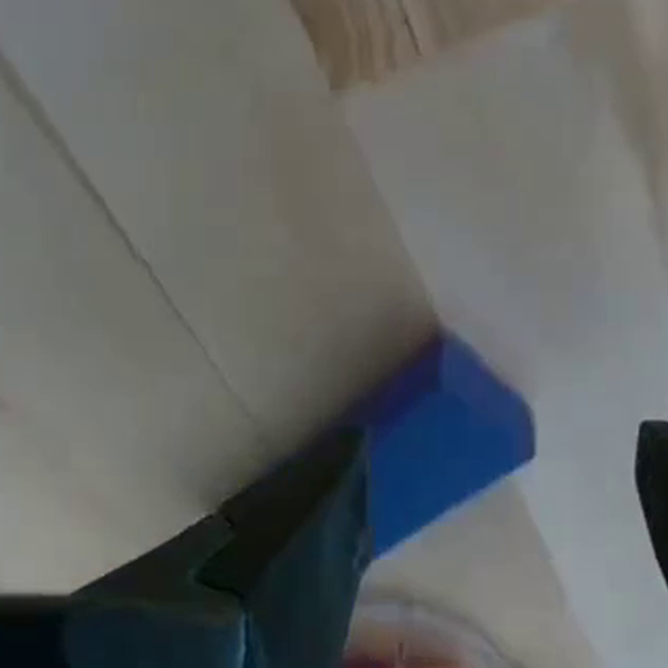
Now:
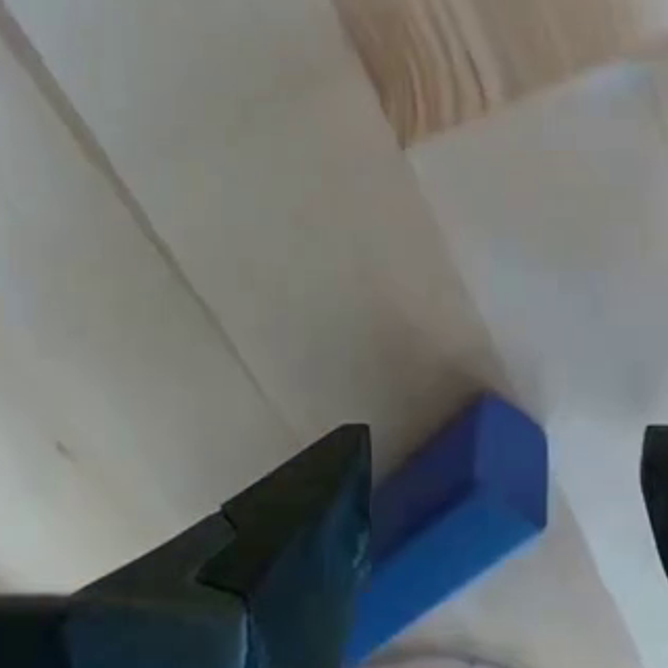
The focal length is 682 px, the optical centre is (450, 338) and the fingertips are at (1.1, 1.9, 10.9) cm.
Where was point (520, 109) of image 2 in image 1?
[450, 56]
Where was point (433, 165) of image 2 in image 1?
[366, 111]
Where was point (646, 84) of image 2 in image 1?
[567, 33]
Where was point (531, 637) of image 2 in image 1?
[465, 581]
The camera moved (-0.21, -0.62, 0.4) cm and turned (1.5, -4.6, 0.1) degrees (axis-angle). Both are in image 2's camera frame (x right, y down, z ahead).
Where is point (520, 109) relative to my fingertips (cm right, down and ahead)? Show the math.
Same point in image 1: (450, 56)
Lens distortion: small
Without the rotation = (450, 56) rotated by (-1.5, 4.6, -0.1) degrees = (504, 76)
Shift in y = 76 - 109 = -33 px
Pixels from centre = 76 - 338 = -262 px
Depth = (focal length * move down - pixels from centre * move ahead) / shift = (682 * (-0.62) - (-262) * 0.4) / (-33) = (-422.84 - (-104.8)) / (-33) = -318.04 / (-33) = 9.6 cm
Right of the camera = (x - centre x) * depth / focal length = (520 - 450) * 9.6 / 682 = 1.0 cm
Down from the camera = (y - centre y) * depth / focal length = (109 - 338) * 9.6 / 682 = -3.2 cm
Offset = (right, down, depth) - fingertips = (1.0, -3.2, 9.6) - (1.1, 1.9, 10.9) = (-0.1, -5.1, -1.3) cm
Would closing now pinch that exact spot? no
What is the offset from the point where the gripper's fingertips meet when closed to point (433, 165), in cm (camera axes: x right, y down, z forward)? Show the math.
Same point in image 1: (366, 111)
Lens distortion: small
Without the rotation = (366, 111) rotated by (-1.5, 4.6, -0.1) degrees = (421, 132)
Shift in y = 132 - 165 = -33 px
Pixels from centre = 132 - 338 = -206 px
Depth = (focal length * move down - pixels from centre * move ahead) / shift = (682 * (-0.62) - (-206) * 0.4) / (-33) = (-422.84 - (-82.4)) / (-33) = -340.44 / (-33) = 10.3 cm
Right of the camera = (x - centre x) * depth / focal length = (433 - 450) * 10.3 / 682 = -0.3 cm
Down from the camera = (y - centre y) * depth / focal length = (165 - 338) * 10.3 / 682 = -2.6 cm
Offset = (right, down, depth) - fingertips = (-0.3, -2.6, 10.3) - (1.1, 1.9, 10.9) = (-1.4, -4.5, -0.6) cm
Would closing now pinch that exact spot? no
